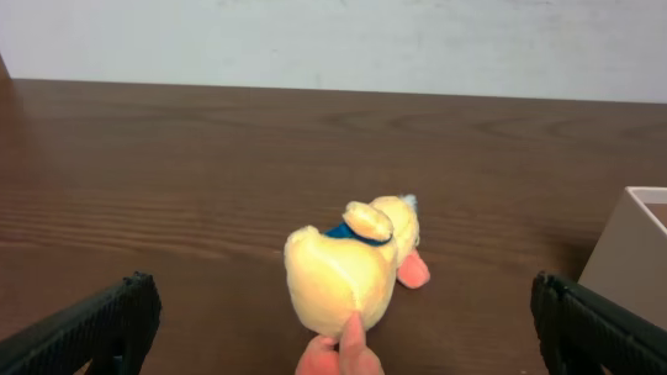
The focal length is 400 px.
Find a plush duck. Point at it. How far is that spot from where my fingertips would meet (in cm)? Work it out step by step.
Where the fingertips would meet: pixel (338, 295), depth: about 9.5 cm
Plush duck: pixel (345, 263), depth: about 23.7 cm
Ahead = object depth - fingertip depth = 23.7 - 9.5 = 14.2 cm
Right of the fingertips: about 0.3 cm
Down from the fingertips: about 3.1 cm
Distance = sqrt(ahead^2 + right^2 + down^2) = sqrt(14.2^2 + 0.3^2 + 3.1^2) = 14.5 cm
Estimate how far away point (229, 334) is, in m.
0.263
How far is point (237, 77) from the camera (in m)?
0.598
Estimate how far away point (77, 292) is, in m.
0.287
